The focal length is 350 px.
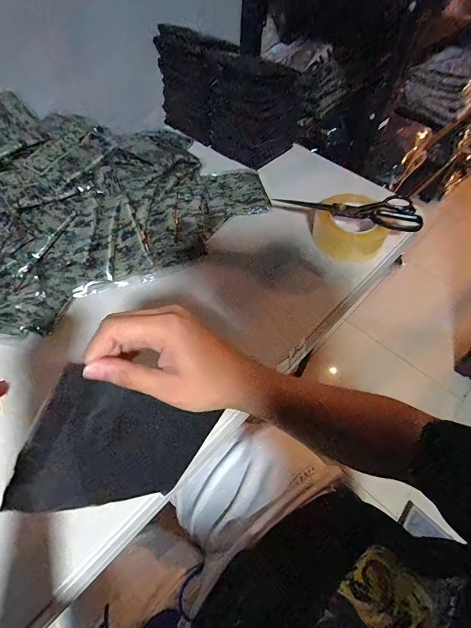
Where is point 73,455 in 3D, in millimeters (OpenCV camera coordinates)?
(-135, 119, 289)

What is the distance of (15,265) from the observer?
1.651 feet

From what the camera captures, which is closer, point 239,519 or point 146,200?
point 239,519

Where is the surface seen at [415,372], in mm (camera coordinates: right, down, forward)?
(669, 220, 1292)

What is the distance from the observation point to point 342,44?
0.80 meters

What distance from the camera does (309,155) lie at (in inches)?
31.36

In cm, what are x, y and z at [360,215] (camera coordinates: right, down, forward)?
(21.3, -16.7, 59.4)

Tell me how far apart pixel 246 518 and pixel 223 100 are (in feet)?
2.49

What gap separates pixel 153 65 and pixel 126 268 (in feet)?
1.66

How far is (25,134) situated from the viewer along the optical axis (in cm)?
53.3

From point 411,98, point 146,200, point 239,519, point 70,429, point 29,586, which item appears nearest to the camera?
point 70,429

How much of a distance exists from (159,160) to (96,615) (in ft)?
2.26

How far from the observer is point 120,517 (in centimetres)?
39.3

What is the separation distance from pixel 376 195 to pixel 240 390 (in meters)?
0.61

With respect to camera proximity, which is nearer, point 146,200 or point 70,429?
point 70,429

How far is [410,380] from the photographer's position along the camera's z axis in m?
1.32

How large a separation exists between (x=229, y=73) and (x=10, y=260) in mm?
525

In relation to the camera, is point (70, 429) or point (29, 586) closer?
point (70, 429)

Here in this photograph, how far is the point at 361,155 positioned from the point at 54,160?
0.68 metres

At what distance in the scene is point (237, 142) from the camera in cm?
75.6

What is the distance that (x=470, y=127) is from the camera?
1514 millimetres

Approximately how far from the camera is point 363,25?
2.349 ft

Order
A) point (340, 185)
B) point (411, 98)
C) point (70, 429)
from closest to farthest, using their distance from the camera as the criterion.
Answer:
point (70, 429), point (340, 185), point (411, 98)
